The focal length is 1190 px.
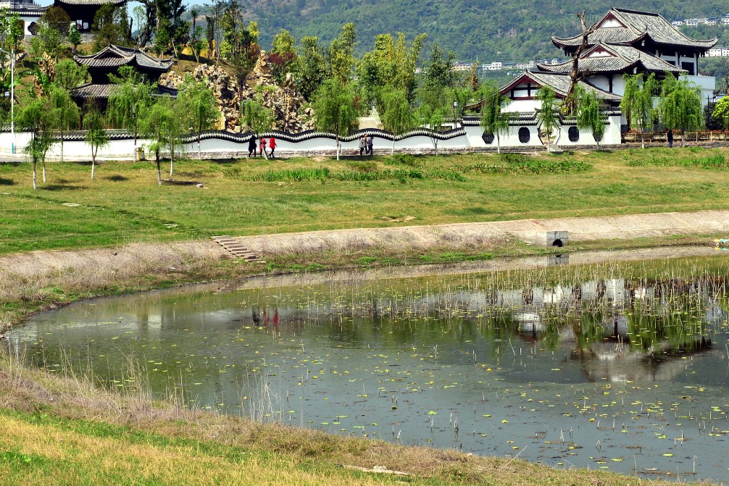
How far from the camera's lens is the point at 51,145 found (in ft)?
249

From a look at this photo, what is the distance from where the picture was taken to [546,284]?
50362mm

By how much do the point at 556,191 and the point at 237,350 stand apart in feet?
141

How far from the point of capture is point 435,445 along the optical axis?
84.4ft

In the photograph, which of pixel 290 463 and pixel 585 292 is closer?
pixel 290 463

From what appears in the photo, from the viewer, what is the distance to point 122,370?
33389 millimetres

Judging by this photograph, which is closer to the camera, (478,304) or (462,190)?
(478,304)

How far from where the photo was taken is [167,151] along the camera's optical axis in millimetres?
77550

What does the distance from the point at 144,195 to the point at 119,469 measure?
153ft

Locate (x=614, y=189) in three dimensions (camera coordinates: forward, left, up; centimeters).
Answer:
(7788, -1618, 350)

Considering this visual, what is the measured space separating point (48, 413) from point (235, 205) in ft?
128

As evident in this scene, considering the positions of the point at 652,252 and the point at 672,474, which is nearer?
the point at 672,474

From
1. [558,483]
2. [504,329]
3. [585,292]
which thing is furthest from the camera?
[585,292]

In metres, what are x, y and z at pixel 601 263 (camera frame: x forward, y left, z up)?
(56.83, -11.11, -0.92)

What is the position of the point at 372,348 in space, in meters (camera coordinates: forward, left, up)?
(37.13, -0.25, -3.22)

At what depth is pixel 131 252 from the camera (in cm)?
5196

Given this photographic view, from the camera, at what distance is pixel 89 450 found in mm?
20977

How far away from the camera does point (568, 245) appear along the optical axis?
61514mm

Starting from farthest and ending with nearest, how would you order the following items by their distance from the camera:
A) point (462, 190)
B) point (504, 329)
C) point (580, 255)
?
point (462, 190) > point (580, 255) > point (504, 329)

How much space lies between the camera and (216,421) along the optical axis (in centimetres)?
2610

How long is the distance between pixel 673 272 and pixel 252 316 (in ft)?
68.4

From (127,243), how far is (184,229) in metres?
4.86

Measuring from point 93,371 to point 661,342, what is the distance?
17.3 meters
